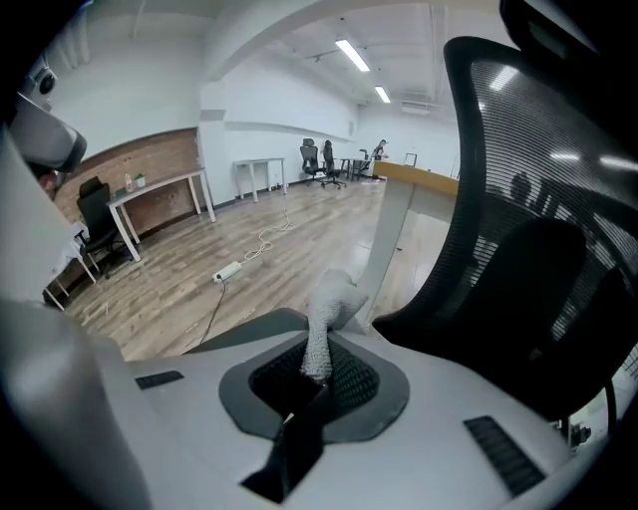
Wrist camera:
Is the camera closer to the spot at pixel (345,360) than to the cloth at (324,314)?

yes

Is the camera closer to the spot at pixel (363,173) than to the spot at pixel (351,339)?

no

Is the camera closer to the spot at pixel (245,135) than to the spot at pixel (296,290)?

no

